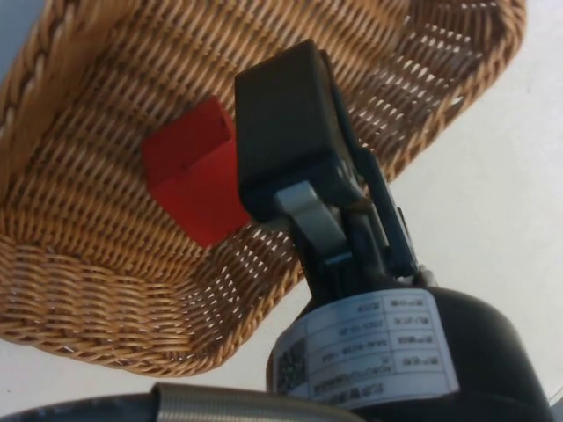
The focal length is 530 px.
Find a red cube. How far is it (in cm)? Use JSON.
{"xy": [189, 171], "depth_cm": 26.1}
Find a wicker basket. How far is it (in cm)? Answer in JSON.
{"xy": [87, 264], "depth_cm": 34.0}
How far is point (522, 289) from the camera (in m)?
0.515
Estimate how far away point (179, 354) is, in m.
0.350
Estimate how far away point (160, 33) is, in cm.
26.7
